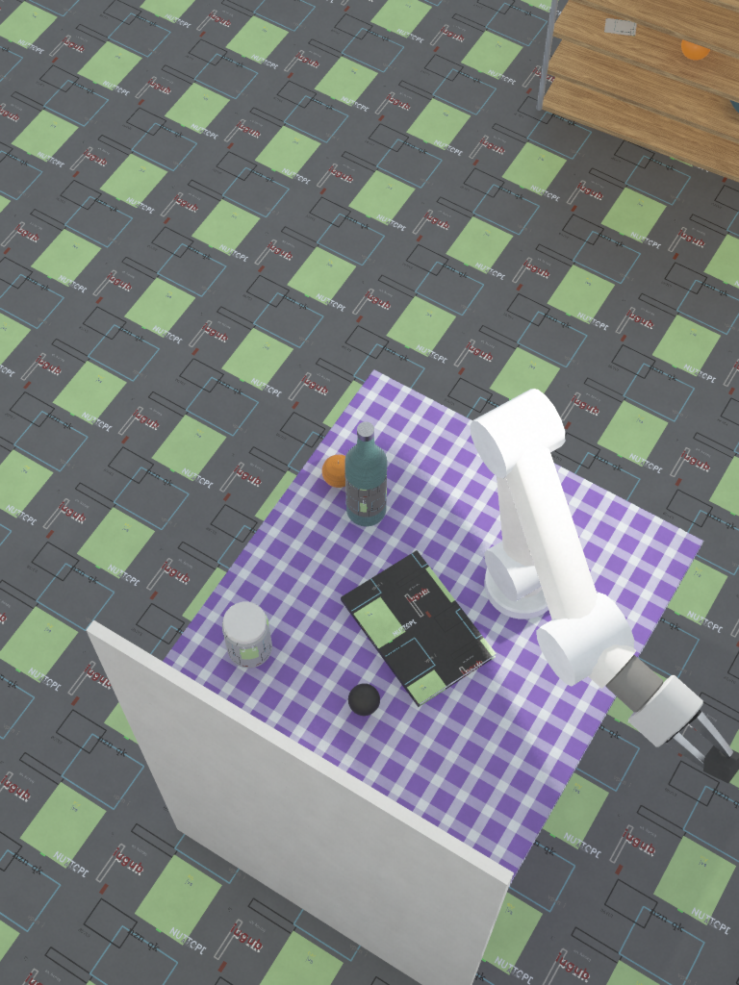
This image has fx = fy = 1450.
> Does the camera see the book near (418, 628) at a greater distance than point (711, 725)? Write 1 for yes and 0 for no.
1
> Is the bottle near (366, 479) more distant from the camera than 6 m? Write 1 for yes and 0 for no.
0
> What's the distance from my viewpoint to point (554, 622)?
2.26 m
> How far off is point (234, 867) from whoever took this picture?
3.28 m
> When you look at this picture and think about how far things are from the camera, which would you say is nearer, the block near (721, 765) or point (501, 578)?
the block near (721, 765)
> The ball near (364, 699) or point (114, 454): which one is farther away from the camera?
point (114, 454)
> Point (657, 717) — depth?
2.23 m
